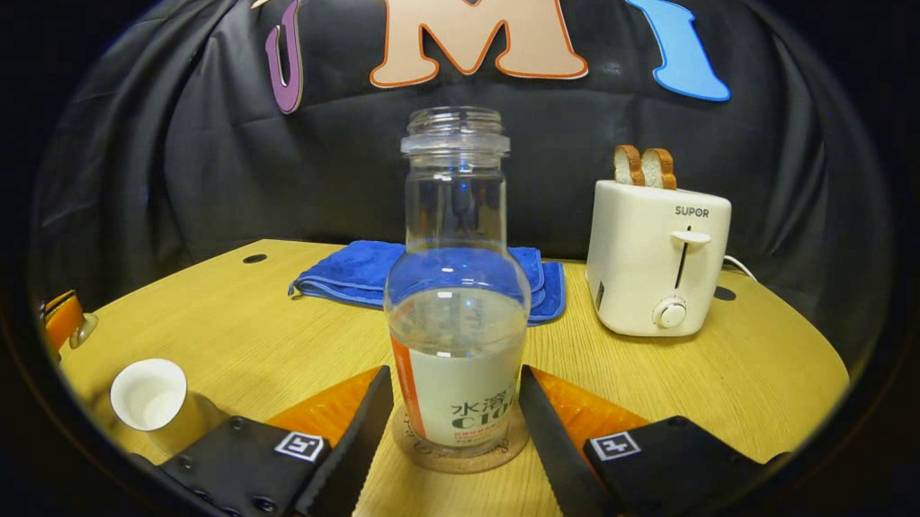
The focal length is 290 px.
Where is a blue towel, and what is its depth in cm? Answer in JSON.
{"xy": [346, 276], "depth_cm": 37.9}
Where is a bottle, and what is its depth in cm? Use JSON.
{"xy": [458, 294], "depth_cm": 9.4}
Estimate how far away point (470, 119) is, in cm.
8.8
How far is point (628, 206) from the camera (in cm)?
22.3
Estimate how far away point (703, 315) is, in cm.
20.5
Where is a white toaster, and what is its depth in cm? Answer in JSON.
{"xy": [658, 240], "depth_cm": 20.6}
